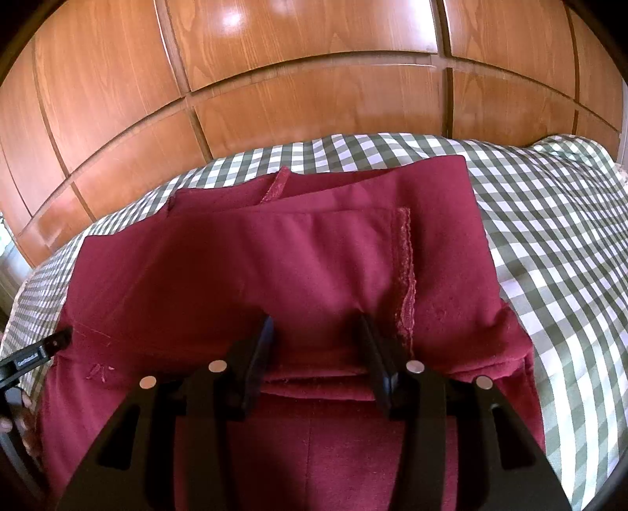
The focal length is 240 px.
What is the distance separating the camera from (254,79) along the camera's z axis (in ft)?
0.888

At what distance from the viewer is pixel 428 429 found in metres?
0.048

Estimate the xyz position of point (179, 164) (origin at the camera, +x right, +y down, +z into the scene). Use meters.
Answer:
(-0.230, -0.176, 0.355)

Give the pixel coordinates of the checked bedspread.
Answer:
(550, 236)

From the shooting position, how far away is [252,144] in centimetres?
34.3

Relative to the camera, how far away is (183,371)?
108 mm

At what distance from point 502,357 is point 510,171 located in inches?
10.12

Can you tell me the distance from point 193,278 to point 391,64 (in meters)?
0.370

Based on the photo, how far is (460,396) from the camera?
64 mm

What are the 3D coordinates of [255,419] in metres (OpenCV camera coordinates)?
(-0.026, 0.071, 0.094)

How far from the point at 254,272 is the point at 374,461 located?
0.117 m

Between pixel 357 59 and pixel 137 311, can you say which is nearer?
pixel 137 311

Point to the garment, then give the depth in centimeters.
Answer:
(275,256), 14.2 centimeters

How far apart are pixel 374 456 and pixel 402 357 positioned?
0.049 metres

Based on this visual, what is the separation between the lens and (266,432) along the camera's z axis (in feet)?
0.295

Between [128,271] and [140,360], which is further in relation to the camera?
[128,271]

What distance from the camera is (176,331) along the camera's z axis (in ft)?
0.402

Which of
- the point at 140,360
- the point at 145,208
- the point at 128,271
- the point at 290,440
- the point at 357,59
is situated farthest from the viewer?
the point at 145,208

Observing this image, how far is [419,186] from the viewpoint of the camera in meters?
0.154
